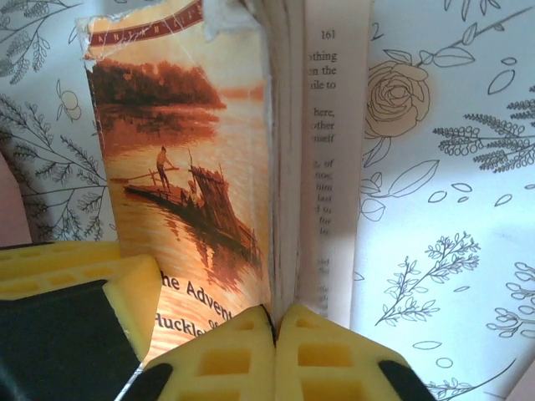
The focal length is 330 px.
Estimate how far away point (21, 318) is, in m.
0.09
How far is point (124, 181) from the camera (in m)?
0.13
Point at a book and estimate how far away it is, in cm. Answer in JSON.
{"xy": [229, 108], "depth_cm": 10.0}
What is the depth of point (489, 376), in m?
0.14
